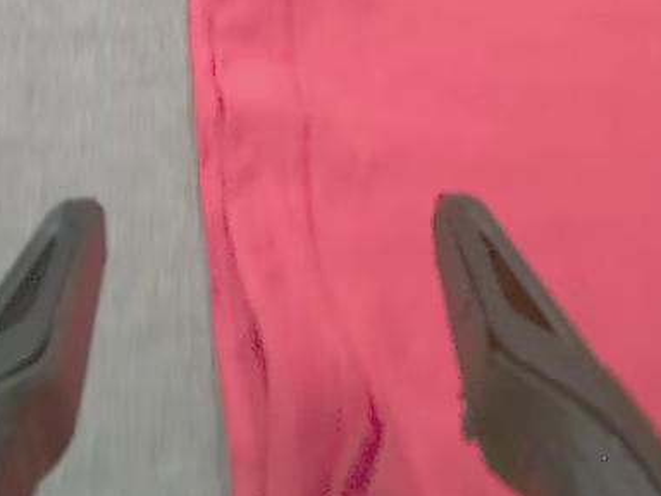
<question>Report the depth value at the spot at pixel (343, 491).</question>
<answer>About 13.3 cm.</answer>
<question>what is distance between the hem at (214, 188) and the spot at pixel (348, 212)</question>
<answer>About 2.6 cm.</answer>
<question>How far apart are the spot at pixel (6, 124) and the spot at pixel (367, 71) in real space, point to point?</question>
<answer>About 7.7 cm.</answer>
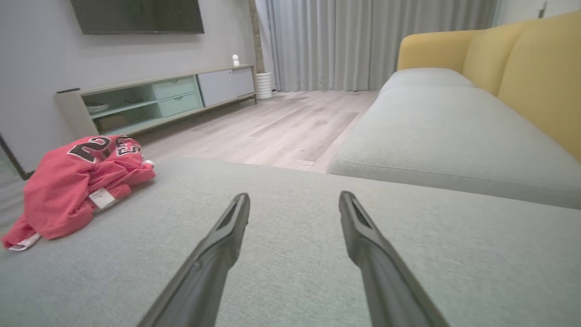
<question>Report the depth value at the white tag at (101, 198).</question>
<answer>About 36.7 cm.</answer>
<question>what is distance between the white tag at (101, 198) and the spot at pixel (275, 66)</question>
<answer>About 402.1 cm.</answer>
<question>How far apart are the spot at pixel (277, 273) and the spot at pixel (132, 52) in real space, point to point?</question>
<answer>About 257.0 cm.</answer>
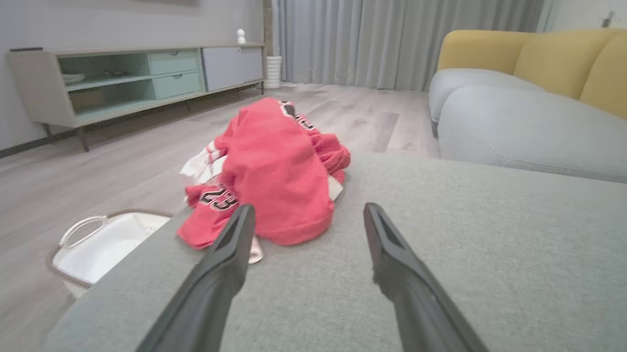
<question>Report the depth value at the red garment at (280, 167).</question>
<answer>About 26.5 cm.</answer>
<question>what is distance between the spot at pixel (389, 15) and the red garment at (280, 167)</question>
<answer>About 373.2 cm.</answer>
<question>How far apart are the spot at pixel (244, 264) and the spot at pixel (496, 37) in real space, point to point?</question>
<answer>About 303.3 cm.</answer>
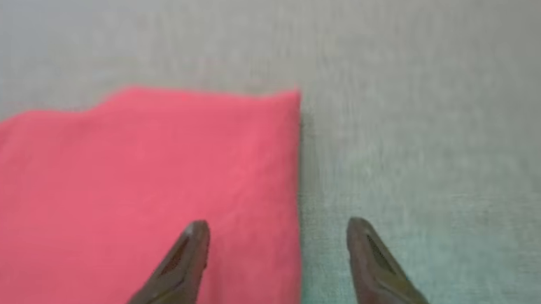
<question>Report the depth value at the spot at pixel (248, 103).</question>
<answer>About 15.6 cm.</answer>
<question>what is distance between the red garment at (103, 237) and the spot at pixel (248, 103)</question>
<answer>About 8.2 cm.</answer>
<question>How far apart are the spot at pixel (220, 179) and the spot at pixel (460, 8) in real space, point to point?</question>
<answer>About 15.7 cm.</answer>
